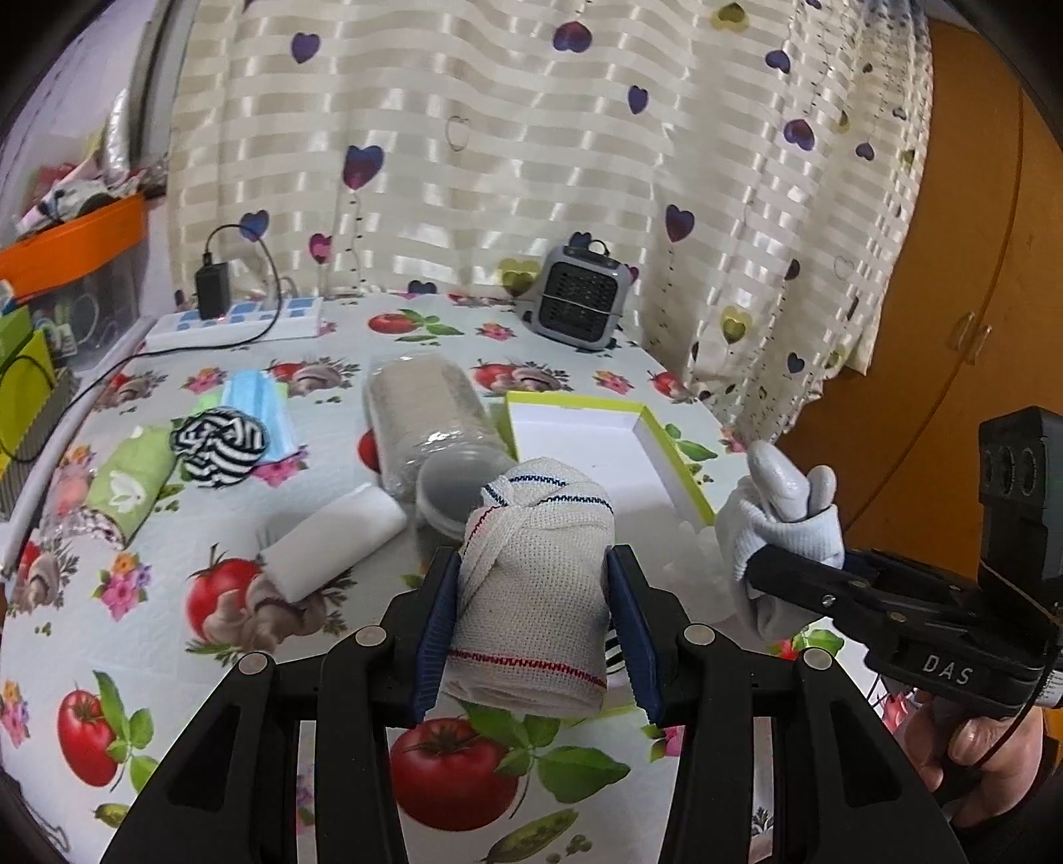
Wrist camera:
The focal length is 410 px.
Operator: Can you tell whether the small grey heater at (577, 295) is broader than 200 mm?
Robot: no
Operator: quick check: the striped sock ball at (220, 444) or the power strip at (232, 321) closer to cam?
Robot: The striped sock ball is closer to the camera.
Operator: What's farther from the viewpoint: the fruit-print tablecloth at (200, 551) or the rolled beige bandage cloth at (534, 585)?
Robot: The farther one is the fruit-print tablecloth.
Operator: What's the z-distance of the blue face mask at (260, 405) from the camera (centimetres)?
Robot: It's 28.2 cm away.
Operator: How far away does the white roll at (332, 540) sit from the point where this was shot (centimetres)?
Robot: Maybe 23.4 cm.
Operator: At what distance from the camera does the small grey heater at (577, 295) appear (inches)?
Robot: Close to 20.4 in.
